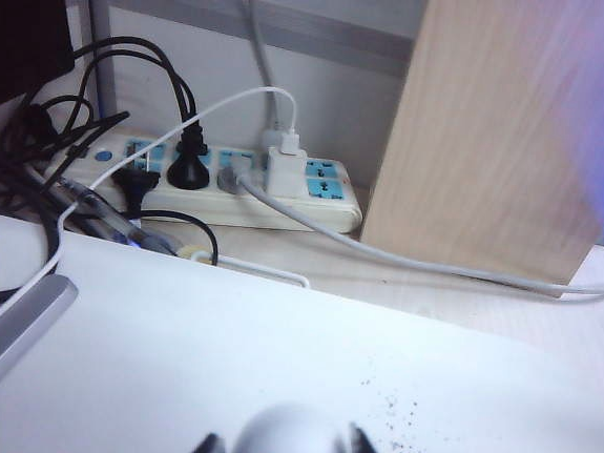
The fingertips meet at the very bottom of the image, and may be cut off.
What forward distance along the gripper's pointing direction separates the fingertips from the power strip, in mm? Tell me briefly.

Approximately 352 mm.

